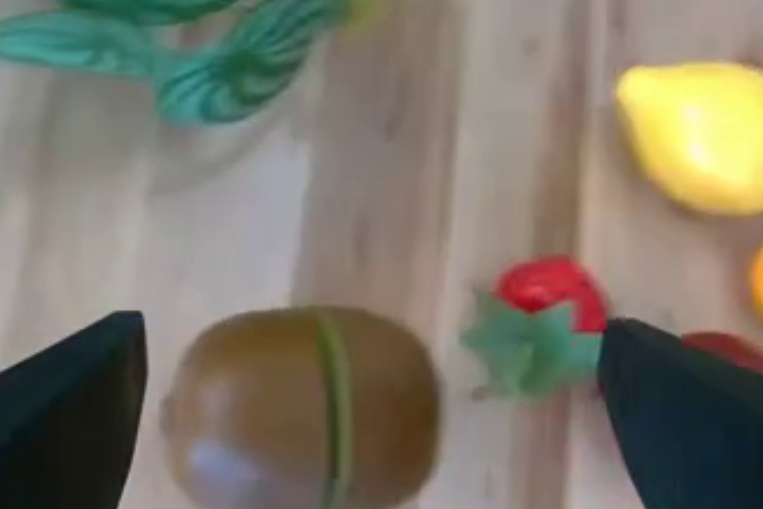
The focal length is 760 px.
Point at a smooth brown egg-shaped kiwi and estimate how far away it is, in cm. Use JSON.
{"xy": [302, 414], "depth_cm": 16.3}
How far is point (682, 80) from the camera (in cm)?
22.0
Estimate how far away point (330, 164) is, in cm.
22.3
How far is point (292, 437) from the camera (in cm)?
16.2
